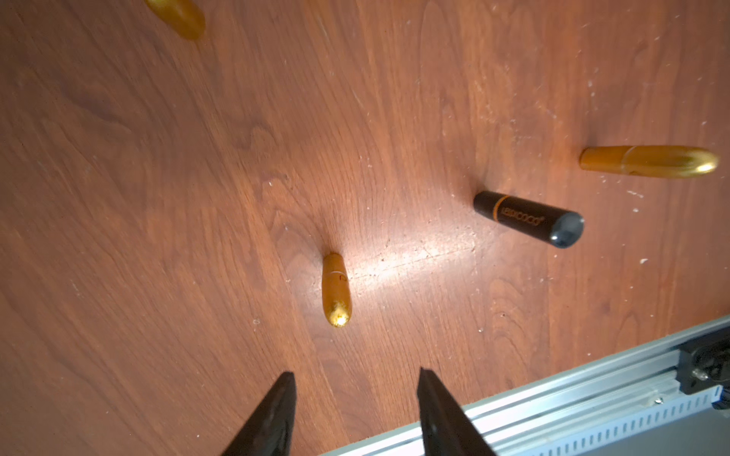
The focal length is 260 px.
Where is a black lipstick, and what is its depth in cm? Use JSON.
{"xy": [529, 218], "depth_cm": 15.7}
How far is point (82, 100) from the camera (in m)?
0.162
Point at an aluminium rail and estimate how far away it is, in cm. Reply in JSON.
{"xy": [592, 378], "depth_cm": 29.7}
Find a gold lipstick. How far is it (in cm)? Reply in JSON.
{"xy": [335, 290], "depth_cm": 16.1}
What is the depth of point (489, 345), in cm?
26.3
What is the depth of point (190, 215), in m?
0.190
